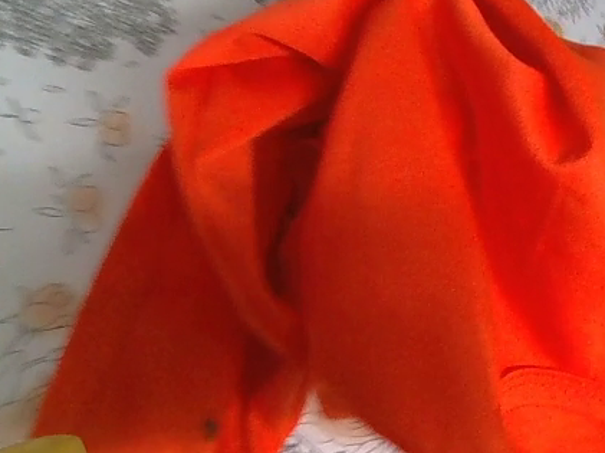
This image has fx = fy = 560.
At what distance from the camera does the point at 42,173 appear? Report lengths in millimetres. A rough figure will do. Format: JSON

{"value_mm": 228}

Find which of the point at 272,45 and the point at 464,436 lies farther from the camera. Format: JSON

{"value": "point at 272,45"}

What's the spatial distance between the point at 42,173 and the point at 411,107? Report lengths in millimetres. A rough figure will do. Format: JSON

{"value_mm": 147}

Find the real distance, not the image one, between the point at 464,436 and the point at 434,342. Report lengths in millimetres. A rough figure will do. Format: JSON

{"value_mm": 26}

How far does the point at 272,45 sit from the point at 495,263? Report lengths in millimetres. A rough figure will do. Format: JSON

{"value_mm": 101}

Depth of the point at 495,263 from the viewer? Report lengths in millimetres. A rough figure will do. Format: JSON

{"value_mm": 184}

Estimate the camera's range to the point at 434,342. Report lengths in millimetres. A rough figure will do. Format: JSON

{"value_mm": 150}

